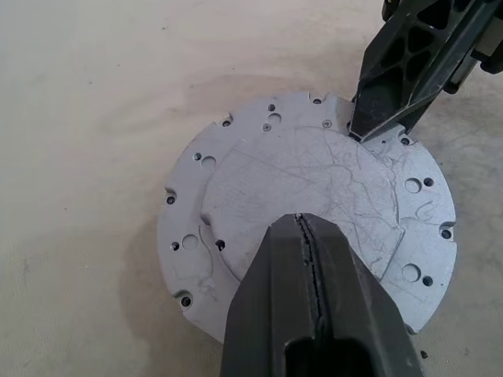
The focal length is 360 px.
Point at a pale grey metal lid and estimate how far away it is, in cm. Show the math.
Position in the image: (281, 156)
Endpoints: (158, 221), (453, 207)
Size in the image = √((453 − 158)² + (221 − 207)²) = 295 px
Actual size ≈ 9.4 cm
Distance = focal length × actual size ÷ size in the image = 360 × 9.4 ÷ 295 = 11.5 cm
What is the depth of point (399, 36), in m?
0.11
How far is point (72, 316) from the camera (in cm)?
12.5
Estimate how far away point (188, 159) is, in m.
0.13
